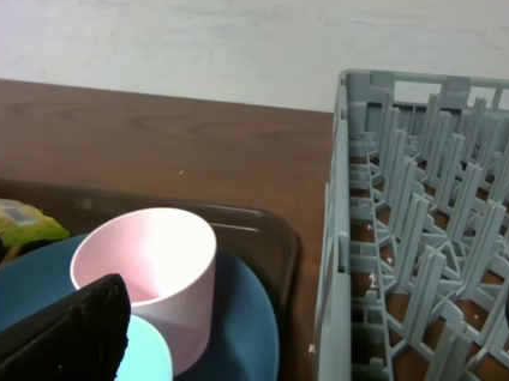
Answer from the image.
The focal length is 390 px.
Input: On which side, left or right, of the fingers is the plate near (30, 283)?
Output: left
Input: Question for the scene: gripper goes 8 cm ahead in its facing direction — is the plate near (30, 283) still beyond it?
Output: yes
